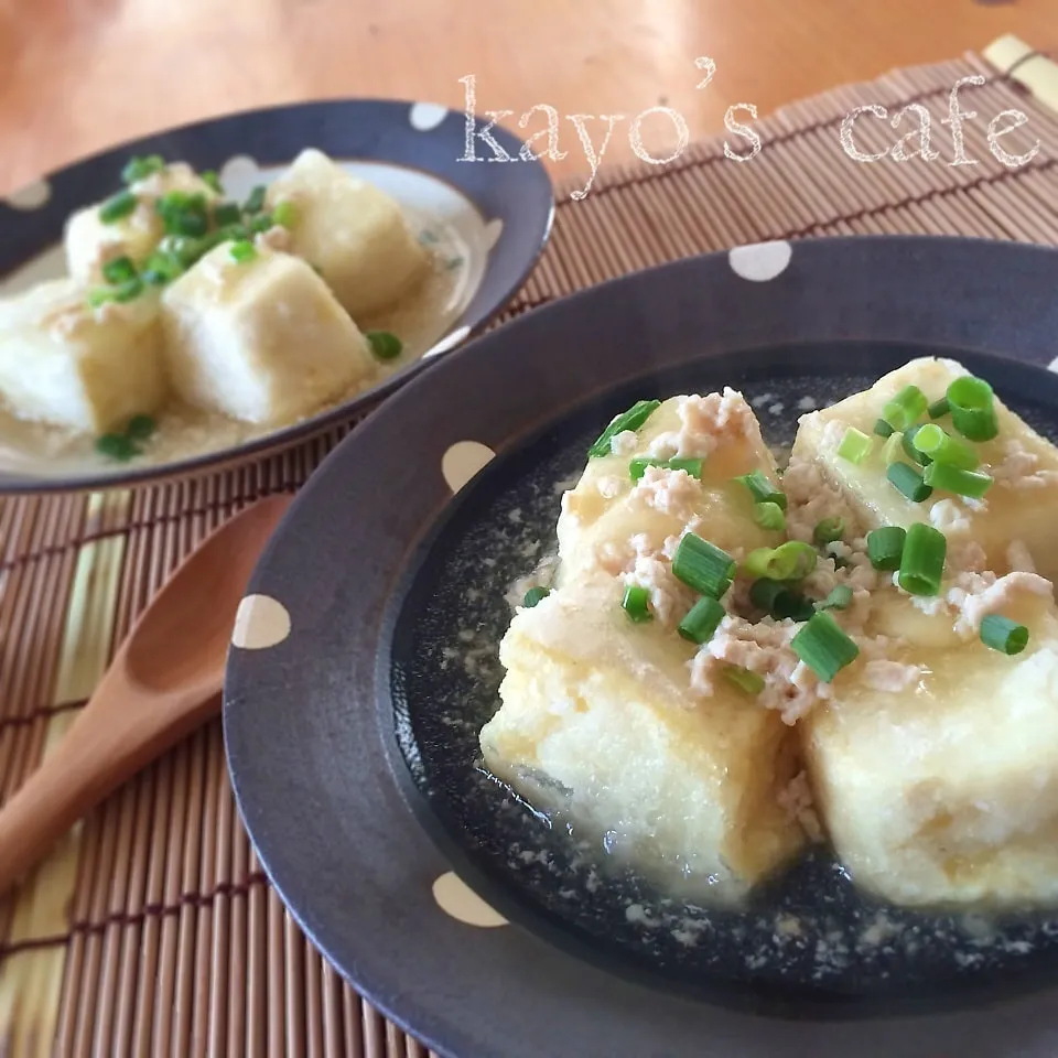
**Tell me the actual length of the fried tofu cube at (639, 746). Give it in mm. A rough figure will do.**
Approximately 58 mm

